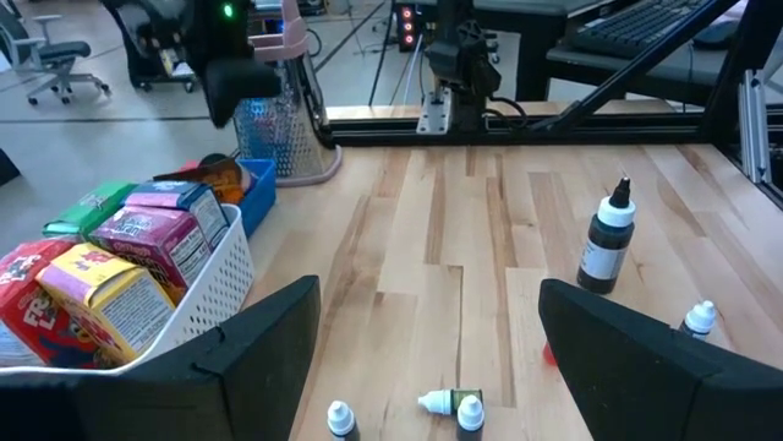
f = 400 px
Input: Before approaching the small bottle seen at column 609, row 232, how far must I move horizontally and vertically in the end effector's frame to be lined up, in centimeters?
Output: Go 17.5 centimeters right and 6.7 centimeters down.
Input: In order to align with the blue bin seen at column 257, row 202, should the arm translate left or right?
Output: Left, judging by the image.
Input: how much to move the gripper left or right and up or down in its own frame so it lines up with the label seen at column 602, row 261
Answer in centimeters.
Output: It's 17.8 centimeters right and 9.9 centimeters down in the gripper's frame.
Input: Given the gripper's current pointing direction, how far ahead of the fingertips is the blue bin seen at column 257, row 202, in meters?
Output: 0.390 meters from the fingertips.
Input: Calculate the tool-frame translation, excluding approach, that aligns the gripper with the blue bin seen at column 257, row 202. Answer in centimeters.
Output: Move 18.8 centimeters left and 9.2 centimeters down.
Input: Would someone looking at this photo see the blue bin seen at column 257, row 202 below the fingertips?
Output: No.
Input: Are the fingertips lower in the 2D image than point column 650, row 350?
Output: No.
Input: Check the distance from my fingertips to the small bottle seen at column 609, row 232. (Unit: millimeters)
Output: 291 millimeters in a straight line.
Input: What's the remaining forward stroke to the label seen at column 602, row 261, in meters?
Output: The label seen at column 602, row 261: 0.231 meters.
